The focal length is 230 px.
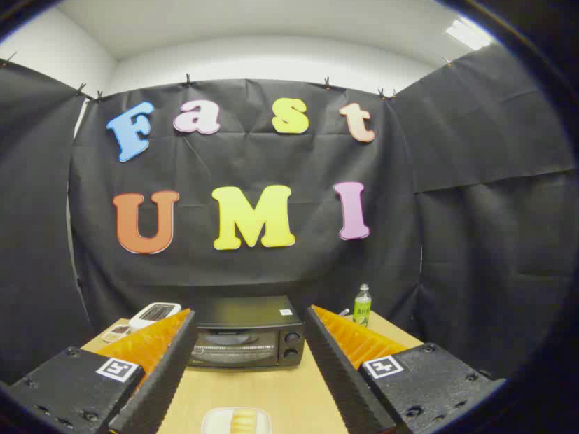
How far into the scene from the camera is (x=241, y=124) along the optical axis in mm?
1078

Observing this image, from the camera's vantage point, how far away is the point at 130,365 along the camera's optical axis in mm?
54

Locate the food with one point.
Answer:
(243, 424)

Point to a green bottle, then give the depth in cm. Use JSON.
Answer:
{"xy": [363, 304], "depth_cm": 71.5}

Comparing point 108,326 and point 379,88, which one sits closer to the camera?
point 108,326

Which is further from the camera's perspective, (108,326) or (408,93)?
(408,93)

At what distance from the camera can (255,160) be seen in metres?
1.061

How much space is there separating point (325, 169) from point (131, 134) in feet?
3.414

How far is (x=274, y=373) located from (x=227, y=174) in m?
0.931

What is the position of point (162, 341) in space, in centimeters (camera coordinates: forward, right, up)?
(8.9, -6.3, -7.5)

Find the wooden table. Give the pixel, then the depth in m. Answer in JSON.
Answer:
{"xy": [287, 395], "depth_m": 0.396}

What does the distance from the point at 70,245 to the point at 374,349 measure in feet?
4.125

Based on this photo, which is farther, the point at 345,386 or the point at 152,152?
the point at 152,152

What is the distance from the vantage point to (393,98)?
125.7 centimetres

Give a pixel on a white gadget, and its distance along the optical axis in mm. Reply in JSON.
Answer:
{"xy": [154, 313], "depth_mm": 567}

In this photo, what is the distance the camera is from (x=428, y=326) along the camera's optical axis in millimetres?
927

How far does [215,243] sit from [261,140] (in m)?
0.617

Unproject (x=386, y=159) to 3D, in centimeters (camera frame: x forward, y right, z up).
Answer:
(118.5, 56.2, 37.5)

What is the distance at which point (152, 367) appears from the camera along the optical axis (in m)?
0.063

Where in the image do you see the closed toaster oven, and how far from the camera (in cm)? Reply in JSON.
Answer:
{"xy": [245, 333], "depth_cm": 47.7}

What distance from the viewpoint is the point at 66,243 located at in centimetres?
67.7

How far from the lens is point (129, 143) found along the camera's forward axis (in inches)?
36.02
